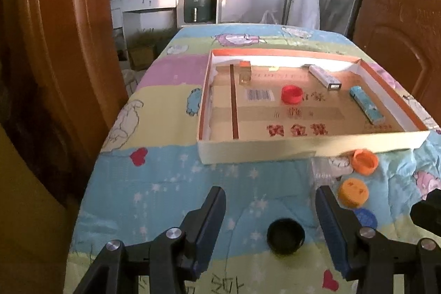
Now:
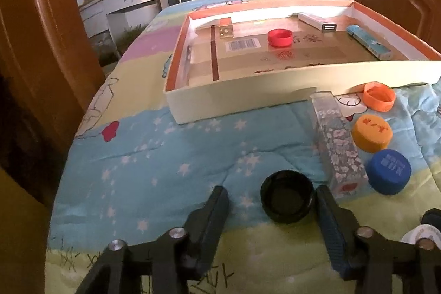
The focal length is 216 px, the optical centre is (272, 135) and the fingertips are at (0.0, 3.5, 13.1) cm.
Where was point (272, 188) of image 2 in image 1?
[275, 230]
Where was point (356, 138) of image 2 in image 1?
[340, 197]
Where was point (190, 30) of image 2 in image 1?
[212, 67]
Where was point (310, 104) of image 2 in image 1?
[310, 165]
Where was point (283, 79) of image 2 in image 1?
[291, 145]
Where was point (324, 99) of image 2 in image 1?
[321, 163]
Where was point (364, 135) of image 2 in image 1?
[347, 195]
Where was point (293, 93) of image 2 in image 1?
[297, 154]
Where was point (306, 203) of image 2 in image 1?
[298, 243]
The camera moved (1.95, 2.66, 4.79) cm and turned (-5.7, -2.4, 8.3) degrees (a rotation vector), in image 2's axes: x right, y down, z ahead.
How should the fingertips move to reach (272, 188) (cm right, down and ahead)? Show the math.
Match in image 1: (275, 230)
Lens distortion: too large to triangulate
Estimated depth ≈ 12.1 cm
Right of the camera = (x - centre x) · depth / focal length = (272 - 272) · 12.1 / 216 = 0.0 cm
Down from the camera = (y - centre y) · depth / focal length = (188 - 135) · 12.1 / 216 = 3.0 cm
From the fingertips = (right, down, depth) - fingertips = (0.0, 3.0, 12.1) - (0.0, 3.5, 13.1) = (0.0, -0.5, -1.0) cm
Would the fingertips close on that exact spot? yes
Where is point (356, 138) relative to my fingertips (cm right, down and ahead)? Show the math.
Match in image 1: (340, 197)
Lens distortion: too large to triangulate
Estimated depth ≈ 14.7 cm
Right of the camera ≈ 6.1 cm
Down from the camera ≈ 0.3 cm
From the fingertips = (right, down, depth) - fingertips = (6.1, 0.3, 14.7) - (0.0, 3.5, 13.1) = (6.1, -3.2, 1.6) cm
Would the fingertips close on that exact spot? no
